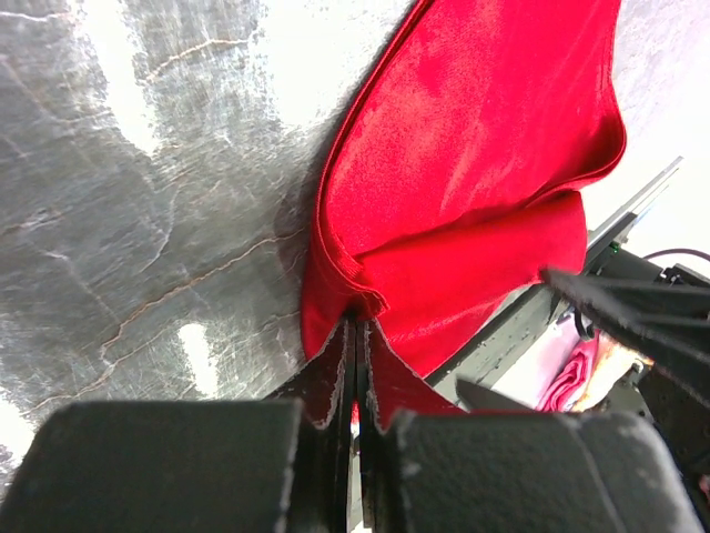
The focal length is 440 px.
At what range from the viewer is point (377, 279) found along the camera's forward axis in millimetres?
162

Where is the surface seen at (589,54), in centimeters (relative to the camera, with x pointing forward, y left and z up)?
(19.9, -10.6, 9.9)

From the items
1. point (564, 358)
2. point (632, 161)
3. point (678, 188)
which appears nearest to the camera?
point (632, 161)

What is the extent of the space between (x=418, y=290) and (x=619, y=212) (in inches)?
16.58

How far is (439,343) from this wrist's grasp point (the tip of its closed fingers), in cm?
6.9

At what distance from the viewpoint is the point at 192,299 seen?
0.111 m

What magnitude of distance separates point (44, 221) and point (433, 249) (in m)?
0.135

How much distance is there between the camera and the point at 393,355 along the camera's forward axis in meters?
0.103

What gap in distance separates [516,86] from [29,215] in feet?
0.542

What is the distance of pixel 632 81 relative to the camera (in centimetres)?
28.0

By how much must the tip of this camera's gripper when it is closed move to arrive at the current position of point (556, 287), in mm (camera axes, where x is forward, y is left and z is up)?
(41, -87, 10)

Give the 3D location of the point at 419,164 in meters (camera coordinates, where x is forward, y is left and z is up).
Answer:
(0.152, -0.020, 0.036)

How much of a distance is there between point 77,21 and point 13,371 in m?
0.068

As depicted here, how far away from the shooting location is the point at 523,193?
0.736 feet

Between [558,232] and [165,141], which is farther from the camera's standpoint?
[558,232]

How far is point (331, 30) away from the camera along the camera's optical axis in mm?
100

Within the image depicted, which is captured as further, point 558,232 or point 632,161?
point 632,161

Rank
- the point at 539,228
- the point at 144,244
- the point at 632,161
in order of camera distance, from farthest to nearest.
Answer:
the point at 632,161 → the point at 539,228 → the point at 144,244

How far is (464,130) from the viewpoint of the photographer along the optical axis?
0.161 metres

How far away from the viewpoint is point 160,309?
106 millimetres

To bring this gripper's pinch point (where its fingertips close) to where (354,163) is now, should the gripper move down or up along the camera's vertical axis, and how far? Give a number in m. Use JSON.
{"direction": "up", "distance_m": 0.050}

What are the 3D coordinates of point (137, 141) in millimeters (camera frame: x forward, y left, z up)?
(82, 42, 24)

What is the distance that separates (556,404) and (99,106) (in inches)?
39.53

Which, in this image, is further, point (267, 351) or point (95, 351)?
point (267, 351)

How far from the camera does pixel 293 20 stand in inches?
3.61

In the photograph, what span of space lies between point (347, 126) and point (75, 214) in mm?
69

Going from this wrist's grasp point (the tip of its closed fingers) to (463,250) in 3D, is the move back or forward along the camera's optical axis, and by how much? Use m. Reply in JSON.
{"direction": "forward", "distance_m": 0.042}
